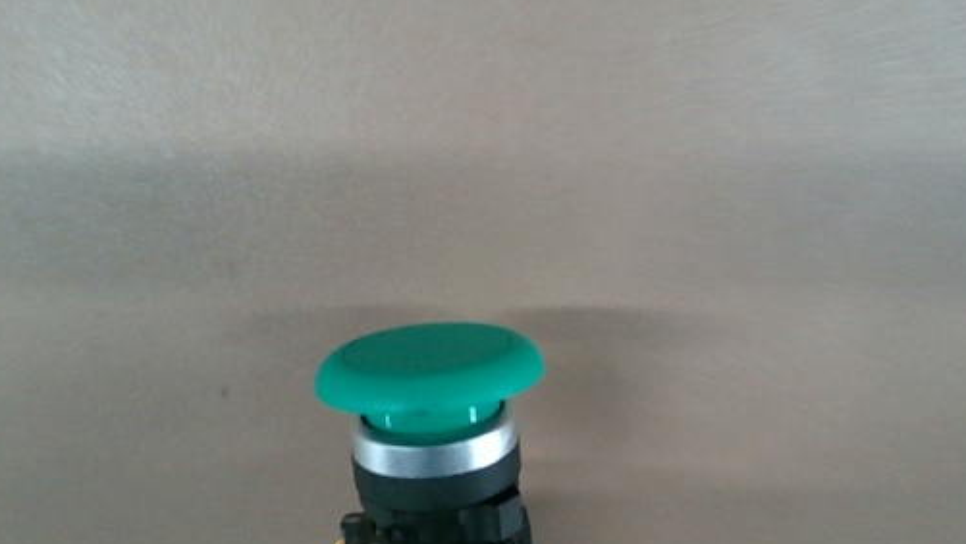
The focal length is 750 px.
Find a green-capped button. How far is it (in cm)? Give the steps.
Location: (419, 380)
Edge pixels: (317, 381), (533, 381)
Span in pixels = 533 - 317 = 216 px
Real span ~ 3.9 cm
Depth = focal length * real span / span in pixels = 750 * 3.9 / 216 = 13.5 cm
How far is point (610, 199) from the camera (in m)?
0.171
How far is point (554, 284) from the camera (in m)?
0.177
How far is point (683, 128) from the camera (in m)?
0.167
